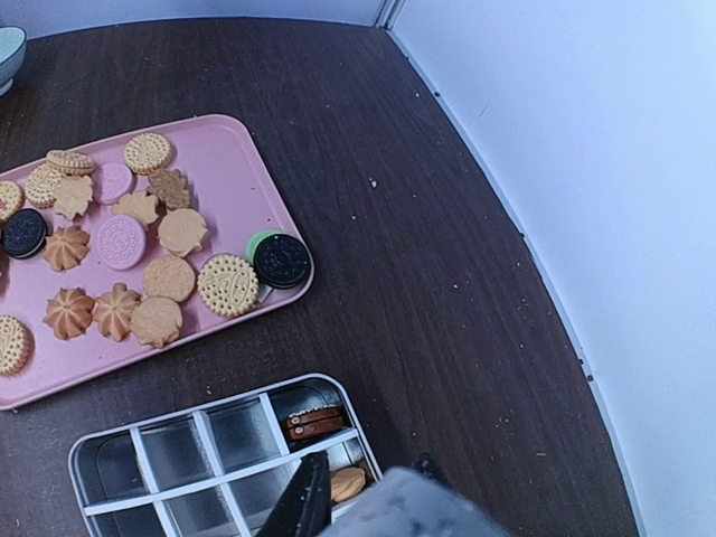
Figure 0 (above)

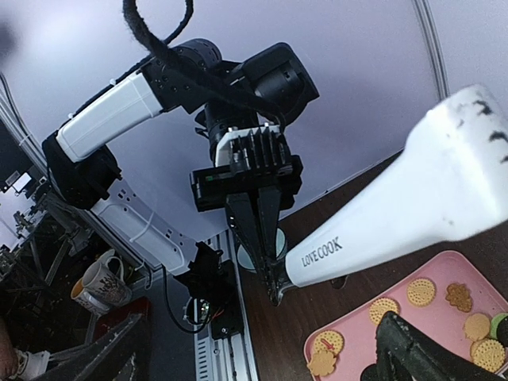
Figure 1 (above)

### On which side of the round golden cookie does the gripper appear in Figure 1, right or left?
left

